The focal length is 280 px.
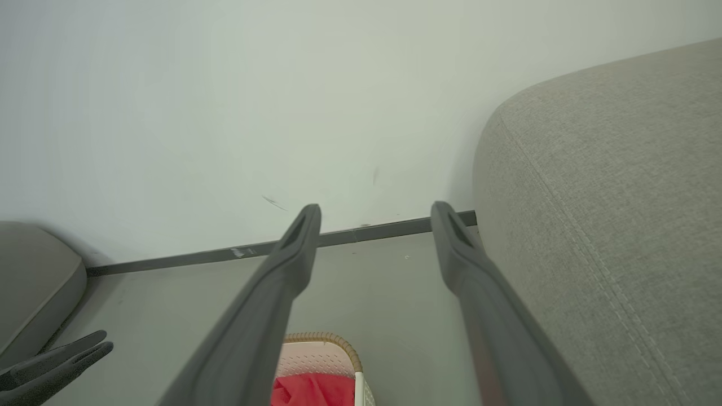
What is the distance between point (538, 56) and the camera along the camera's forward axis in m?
0.387

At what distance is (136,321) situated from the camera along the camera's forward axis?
0.737m

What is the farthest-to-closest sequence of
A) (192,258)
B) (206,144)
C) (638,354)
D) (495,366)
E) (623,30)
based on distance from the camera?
(192,258)
(206,144)
(623,30)
(638,354)
(495,366)

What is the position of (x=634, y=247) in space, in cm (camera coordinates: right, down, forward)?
(16.5, 2.8, 16.5)

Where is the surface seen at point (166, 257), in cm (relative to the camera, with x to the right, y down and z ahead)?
(-60.6, 17.6, 85.0)

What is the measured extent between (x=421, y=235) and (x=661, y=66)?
19.04 inches

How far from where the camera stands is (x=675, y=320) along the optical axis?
0.441ft

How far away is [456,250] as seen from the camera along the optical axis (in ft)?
0.279

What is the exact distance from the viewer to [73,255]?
84.6cm

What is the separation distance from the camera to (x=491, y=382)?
0.195ft

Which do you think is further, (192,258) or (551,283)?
(192,258)

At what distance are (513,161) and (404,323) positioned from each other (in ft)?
1.206

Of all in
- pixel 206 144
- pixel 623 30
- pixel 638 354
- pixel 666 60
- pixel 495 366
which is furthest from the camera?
pixel 206 144

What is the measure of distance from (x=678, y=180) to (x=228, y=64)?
53.8cm

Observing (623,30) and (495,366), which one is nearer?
(495,366)

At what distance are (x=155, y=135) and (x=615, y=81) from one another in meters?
0.724

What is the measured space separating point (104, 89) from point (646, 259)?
759 mm

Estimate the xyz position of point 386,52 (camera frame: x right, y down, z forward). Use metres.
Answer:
(0.035, -0.216, 0.408)

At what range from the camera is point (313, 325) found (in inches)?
22.70

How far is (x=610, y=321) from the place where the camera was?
15.9 cm

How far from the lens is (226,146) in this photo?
55.3 centimetres

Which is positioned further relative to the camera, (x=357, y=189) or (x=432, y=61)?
(x=357, y=189)

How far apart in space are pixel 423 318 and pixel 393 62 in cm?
44.4
